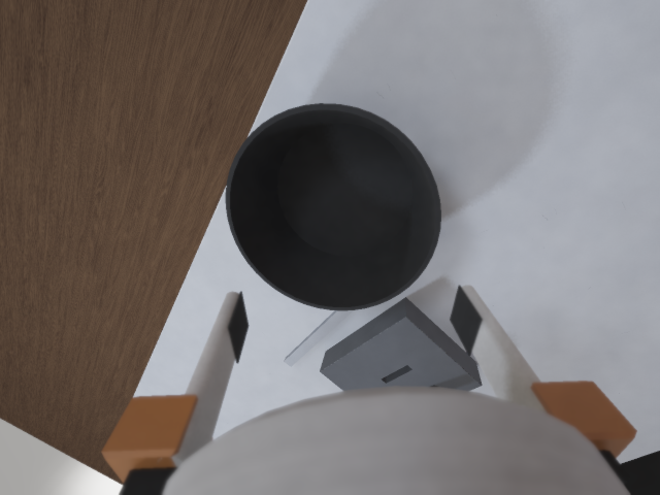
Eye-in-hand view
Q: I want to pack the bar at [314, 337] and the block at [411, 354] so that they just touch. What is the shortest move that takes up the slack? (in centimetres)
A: 1.8
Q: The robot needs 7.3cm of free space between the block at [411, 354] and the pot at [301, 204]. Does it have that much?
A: no
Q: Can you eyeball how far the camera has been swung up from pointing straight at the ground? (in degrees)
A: 30
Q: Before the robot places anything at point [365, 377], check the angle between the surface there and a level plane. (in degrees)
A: 0
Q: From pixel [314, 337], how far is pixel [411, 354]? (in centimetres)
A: 11.4
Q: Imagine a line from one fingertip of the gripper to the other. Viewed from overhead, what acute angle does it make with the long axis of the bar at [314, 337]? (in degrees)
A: 53
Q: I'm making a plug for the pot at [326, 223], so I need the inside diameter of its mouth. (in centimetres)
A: 15.0
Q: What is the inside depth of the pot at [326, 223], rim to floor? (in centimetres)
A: 6.4
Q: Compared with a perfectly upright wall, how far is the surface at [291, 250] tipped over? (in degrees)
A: 16
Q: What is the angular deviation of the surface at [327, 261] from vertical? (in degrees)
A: 18
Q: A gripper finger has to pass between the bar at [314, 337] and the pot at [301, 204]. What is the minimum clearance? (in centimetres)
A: 4.3
